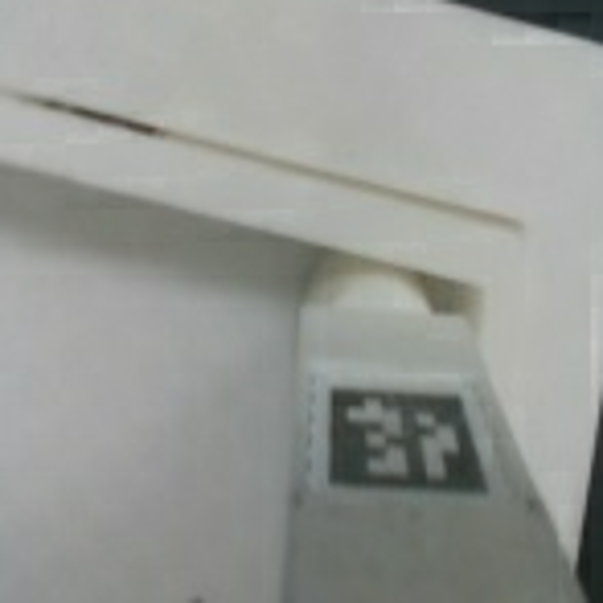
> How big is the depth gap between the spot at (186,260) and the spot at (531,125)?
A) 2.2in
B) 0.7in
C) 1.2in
C)
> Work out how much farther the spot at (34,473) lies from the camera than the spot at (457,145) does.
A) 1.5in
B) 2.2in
A)
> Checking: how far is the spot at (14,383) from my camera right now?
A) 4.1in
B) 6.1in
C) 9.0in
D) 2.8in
B)
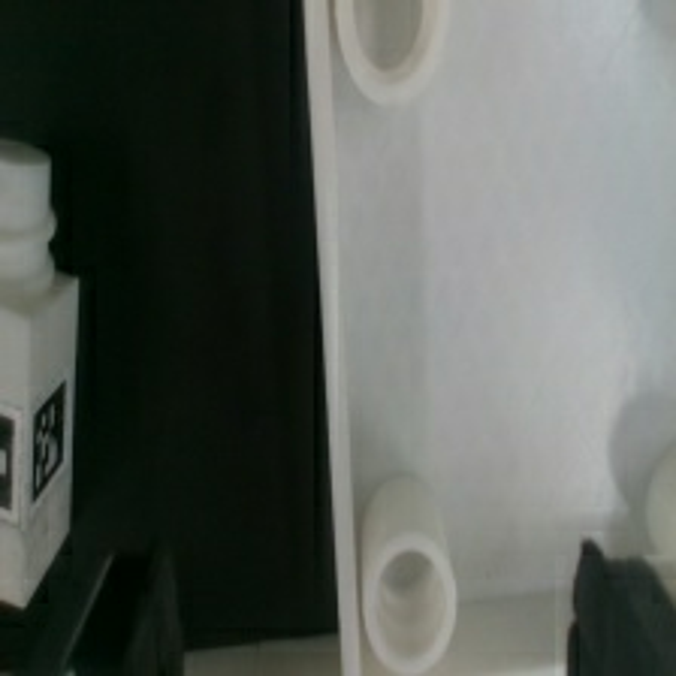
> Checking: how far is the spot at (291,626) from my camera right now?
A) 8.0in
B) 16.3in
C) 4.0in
A)
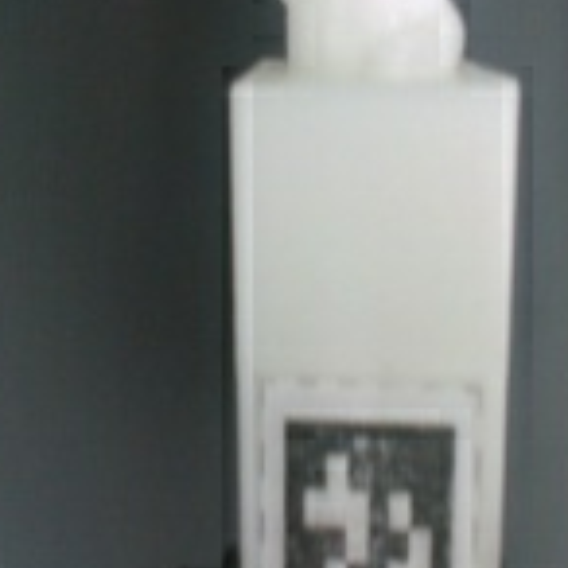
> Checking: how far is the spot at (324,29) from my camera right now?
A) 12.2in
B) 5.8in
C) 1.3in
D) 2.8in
D)
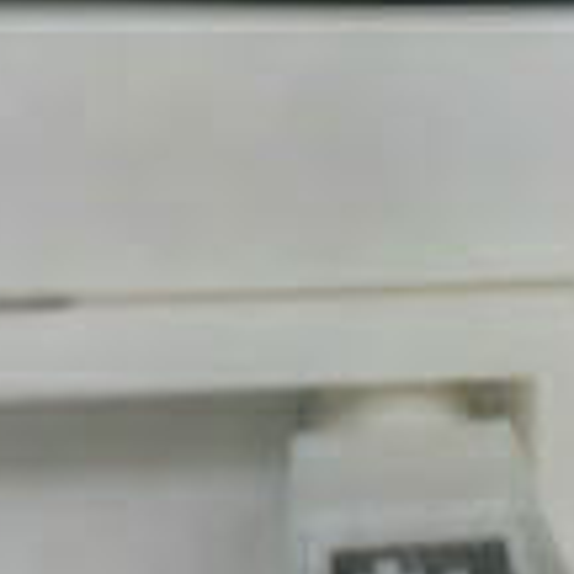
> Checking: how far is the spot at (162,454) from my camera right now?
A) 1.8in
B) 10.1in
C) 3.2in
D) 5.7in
D)
